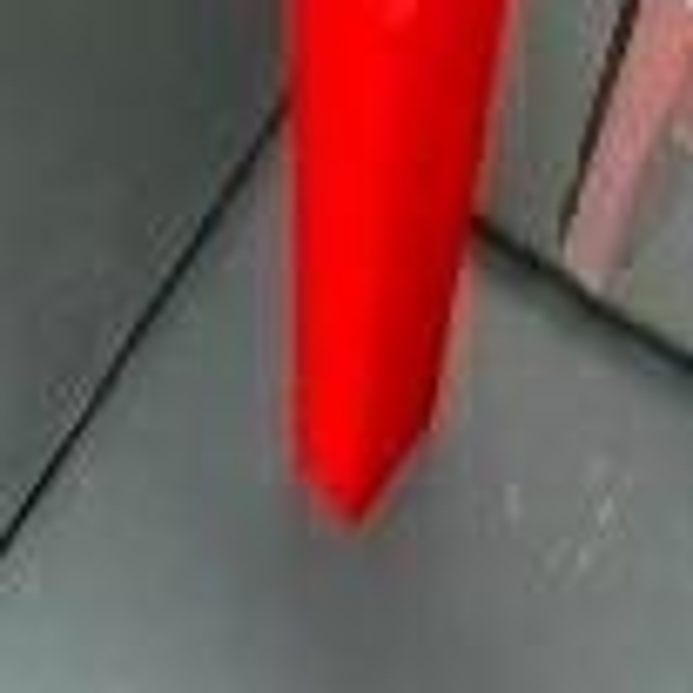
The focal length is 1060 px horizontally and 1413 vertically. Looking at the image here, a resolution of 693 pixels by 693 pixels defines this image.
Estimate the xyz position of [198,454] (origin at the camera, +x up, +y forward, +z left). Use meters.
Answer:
(-0.022, 0.300, 0.042)

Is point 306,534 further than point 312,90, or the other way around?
point 306,534

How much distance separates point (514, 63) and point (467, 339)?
63 millimetres

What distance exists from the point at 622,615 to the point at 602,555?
0.013 meters

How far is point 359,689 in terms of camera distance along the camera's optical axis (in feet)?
0.912

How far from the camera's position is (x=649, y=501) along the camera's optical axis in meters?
0.301

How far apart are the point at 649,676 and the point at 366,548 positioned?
7.6 centimetres

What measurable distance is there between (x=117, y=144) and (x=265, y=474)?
82 mm

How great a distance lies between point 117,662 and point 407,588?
0.251ft

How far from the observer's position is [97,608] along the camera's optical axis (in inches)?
11.11

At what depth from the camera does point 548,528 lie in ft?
0.972

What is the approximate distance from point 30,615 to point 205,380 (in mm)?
68

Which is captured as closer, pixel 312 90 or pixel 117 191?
pixel 312 90

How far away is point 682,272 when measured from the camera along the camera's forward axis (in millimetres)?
305

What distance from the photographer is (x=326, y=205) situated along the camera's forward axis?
0.206m

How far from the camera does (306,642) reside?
0.924 ft

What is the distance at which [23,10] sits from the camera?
10.92 inches

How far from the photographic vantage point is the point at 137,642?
0.279 m

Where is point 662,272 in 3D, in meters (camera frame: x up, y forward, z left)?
(0.016, 0.307, -0.090)

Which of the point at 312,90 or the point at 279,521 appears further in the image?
the point at 279,521

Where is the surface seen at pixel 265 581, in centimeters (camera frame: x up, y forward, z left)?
(-4.6, 28.7, 2.2)
